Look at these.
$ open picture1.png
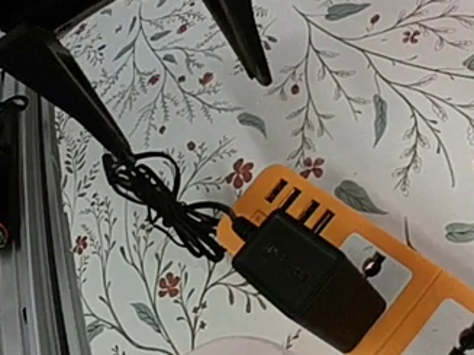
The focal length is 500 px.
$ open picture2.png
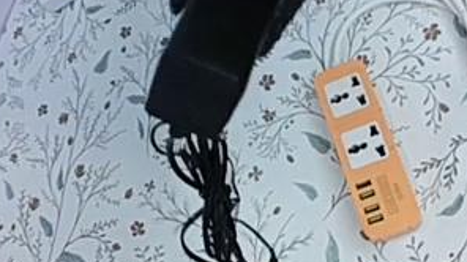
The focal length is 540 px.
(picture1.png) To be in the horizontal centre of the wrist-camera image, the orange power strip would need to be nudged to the left.
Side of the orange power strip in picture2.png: right.
